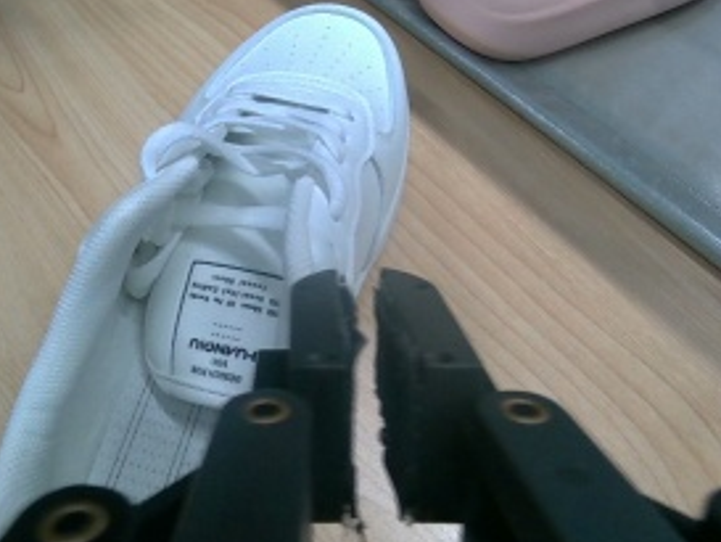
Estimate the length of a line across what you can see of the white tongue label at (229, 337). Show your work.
Actual size ≈ 3.8 cm
Opposite edges: (219, 393), (243, 271)
Size in the image = √((243 − 219)² + (393 − 271)²) = 124 px
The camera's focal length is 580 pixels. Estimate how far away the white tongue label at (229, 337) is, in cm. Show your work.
Distance = focal length × actual size ÷ size in the image = 580 × 3.8 ÷ 124 = 17.8 cm
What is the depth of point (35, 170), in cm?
27.7
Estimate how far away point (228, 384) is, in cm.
17.2
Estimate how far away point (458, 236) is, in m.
0.268
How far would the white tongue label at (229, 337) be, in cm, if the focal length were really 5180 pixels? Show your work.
Distance = focal length × actual size ÷ size in the image = 5180 × 3.8 ÷ 124 = 158.7 cm
